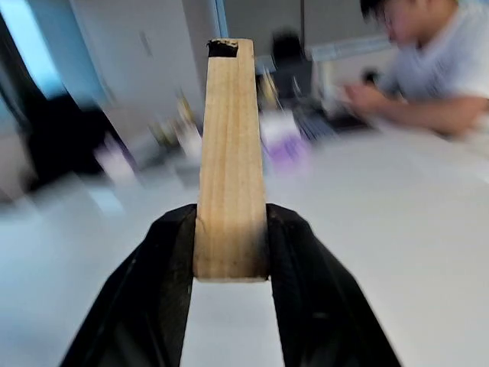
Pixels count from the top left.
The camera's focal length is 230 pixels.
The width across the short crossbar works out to 3 cm.
